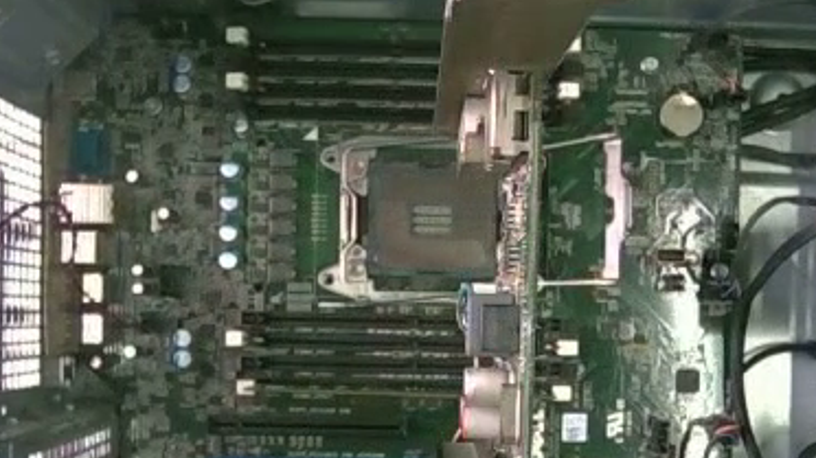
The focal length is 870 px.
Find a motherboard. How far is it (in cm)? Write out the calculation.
Location: (316, 316)
Edges: (94, 367), (720, 323)
Apparent size = sqrt((720 - 94)**2 + (367 - 323)**2) = 628 px
Actual size ~ 29.0 cm
Depth = focal length * actual size / apparent size = 870 * 29.0 / 628 = 40.2 cm
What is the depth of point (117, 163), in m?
0.394
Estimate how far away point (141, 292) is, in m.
0.393
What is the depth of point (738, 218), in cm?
39.8
